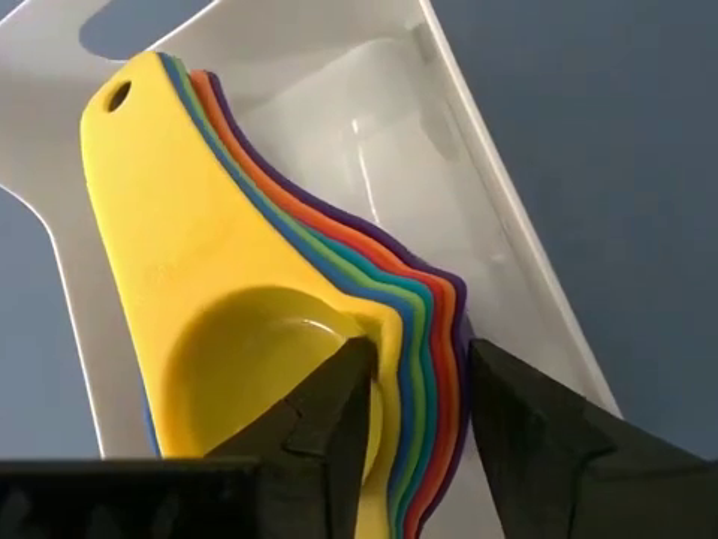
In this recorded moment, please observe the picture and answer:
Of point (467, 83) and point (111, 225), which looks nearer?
point (111, 225)

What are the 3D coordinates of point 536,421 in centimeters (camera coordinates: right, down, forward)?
(2.5, 2.2, 6.8)

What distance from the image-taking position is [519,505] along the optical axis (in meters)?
0.074

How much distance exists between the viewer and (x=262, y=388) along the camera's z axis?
11.2 centimetres

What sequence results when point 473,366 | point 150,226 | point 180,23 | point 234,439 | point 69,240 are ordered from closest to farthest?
1. point 234,439
2. point 473,366
3. point 150,226
4. point 69,240
5. point 180,23

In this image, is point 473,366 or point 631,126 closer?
point 473,366

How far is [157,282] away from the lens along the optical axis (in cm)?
11.3

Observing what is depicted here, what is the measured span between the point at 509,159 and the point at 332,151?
0.064 metres

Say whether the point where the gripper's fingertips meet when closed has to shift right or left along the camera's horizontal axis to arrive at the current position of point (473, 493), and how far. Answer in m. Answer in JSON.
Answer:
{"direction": "right", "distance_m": 0.023}

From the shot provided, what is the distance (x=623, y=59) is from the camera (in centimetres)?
14.8

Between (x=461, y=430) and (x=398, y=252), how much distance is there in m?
0.041

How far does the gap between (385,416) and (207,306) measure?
4.5cm

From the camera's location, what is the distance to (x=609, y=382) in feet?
0.466

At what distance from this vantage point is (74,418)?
8.94 inches

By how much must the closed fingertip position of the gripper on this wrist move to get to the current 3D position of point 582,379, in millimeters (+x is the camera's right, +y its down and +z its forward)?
(54, 13, 35)

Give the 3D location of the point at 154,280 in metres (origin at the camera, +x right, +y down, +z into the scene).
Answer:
(-0.047, 0.003, 0.113)

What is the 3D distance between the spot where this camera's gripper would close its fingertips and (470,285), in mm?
57

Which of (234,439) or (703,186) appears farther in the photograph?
(703,186)

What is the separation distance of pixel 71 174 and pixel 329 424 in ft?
0.458

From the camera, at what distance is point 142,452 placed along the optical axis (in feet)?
0.480

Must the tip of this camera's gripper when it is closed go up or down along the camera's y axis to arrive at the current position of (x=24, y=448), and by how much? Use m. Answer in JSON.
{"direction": "down", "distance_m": 0.067}

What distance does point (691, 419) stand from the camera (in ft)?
0.436

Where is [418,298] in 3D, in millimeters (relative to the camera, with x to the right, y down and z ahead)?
(12, 6, 98)

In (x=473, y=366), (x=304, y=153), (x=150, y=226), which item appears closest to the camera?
(x=473, y=366)

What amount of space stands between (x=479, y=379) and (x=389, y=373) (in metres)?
0.017

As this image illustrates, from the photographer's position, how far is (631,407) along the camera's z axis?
13.9 centimetres

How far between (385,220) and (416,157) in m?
0.025
